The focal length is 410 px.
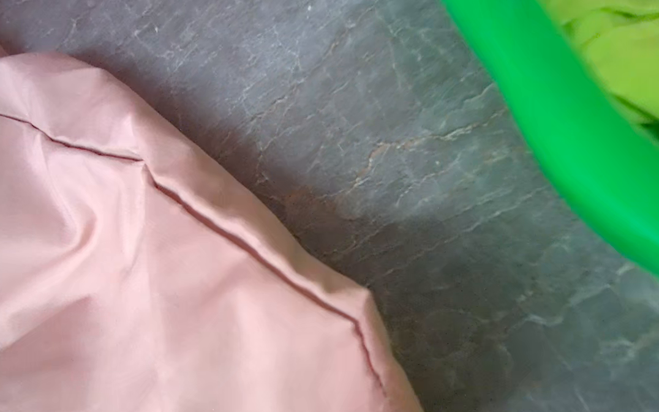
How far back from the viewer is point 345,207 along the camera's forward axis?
194 millimetres

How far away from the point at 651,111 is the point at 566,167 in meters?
0.090

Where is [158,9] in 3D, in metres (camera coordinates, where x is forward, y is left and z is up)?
(0.301, 0.106, 0.115)

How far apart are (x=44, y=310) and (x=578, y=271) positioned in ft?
0.817

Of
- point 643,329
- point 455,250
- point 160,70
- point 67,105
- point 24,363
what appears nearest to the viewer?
point 643,329

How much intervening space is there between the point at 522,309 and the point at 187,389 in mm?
133

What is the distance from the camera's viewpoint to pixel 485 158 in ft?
0.564

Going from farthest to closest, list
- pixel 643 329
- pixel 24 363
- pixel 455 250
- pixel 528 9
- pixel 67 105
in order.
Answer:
pixel 67 105 → pixel 24 363 → pixel 455 250 → pixel 643 329 → pixel 528 9

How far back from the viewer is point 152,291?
184 mm

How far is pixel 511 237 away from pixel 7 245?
0.241 m

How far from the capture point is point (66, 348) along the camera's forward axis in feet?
0.700

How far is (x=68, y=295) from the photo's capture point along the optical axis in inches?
8.81

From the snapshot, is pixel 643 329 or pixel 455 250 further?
pixel 455 250

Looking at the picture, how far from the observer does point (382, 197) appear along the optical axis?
18.8cm

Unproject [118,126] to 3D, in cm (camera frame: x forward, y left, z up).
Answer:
(22.6, 10.1, 3.4)

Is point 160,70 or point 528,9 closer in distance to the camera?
point 528,9

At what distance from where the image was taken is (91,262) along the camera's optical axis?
0.222 meters

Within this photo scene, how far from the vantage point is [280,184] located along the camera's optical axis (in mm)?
215

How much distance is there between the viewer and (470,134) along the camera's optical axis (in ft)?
0.585

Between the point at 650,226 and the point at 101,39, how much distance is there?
34.4 cm

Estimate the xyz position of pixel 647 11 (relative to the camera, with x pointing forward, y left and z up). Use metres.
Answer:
(0.127, -0.102, 0.058)

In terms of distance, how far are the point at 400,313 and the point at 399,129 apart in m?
0.080

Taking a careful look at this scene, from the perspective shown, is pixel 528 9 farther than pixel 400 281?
No
